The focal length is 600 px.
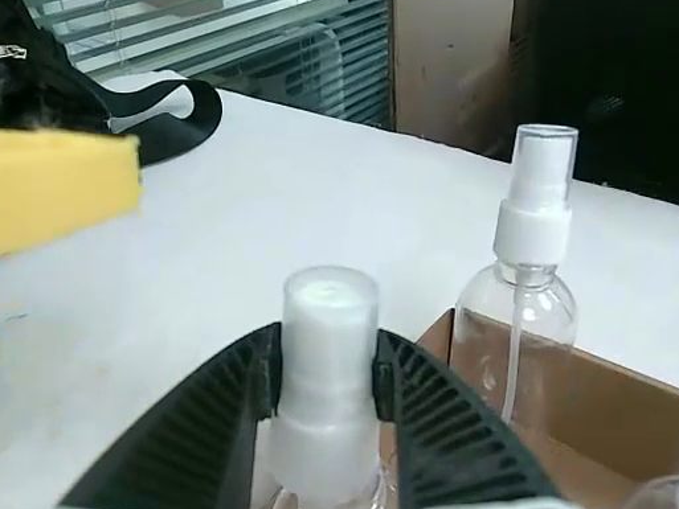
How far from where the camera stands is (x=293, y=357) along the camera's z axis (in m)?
0.13

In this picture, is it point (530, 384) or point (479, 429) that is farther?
point (530, 384)

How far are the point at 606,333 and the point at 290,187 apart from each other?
25.7 centimetres

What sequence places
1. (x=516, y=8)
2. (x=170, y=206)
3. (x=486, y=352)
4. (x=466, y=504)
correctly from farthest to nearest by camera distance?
1. (x=516, y=8)
2. (x=170, y=206)
3. (x=486, y=352)
4. (x=466, y=504)

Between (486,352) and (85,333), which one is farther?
(85,333)

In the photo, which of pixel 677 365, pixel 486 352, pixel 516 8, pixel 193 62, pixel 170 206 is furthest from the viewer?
pixel 516 8

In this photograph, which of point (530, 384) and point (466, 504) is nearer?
point (466, 504)

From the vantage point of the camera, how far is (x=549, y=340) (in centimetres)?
20.6

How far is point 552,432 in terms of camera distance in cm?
26.6

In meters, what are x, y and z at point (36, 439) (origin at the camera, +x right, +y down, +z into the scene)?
(-0.148, 0.091, 0.291)

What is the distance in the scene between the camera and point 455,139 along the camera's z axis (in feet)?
4.10

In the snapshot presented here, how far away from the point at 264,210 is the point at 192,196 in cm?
6.7

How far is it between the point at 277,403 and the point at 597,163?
0.61m

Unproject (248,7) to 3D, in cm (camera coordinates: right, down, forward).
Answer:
(-13.9, -37.6, 91.1)

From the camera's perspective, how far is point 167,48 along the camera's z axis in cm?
81.7

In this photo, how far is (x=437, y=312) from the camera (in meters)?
0.35

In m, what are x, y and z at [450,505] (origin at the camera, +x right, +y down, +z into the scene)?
(0.015, 0.035, 0.084)

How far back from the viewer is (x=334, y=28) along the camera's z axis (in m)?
1.04

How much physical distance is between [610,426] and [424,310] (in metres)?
0.13

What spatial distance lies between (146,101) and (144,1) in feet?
0.93

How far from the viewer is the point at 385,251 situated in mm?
403

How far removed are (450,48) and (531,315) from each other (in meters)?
1.03

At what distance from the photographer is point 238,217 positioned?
44.9cm
